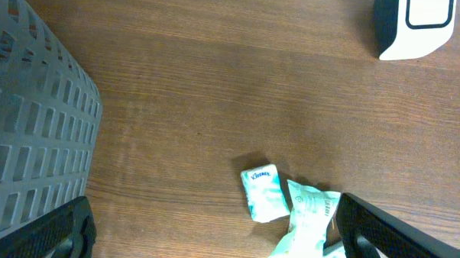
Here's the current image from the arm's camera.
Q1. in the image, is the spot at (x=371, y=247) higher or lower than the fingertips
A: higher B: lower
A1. B: lower

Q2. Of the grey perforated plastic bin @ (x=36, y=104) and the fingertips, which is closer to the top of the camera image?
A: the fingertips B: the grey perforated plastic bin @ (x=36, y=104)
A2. B: the grey perforated plastic bin @ (x=36, y=104)

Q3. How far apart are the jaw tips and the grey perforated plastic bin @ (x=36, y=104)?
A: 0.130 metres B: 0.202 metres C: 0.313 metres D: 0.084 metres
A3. B: 0.202 metres

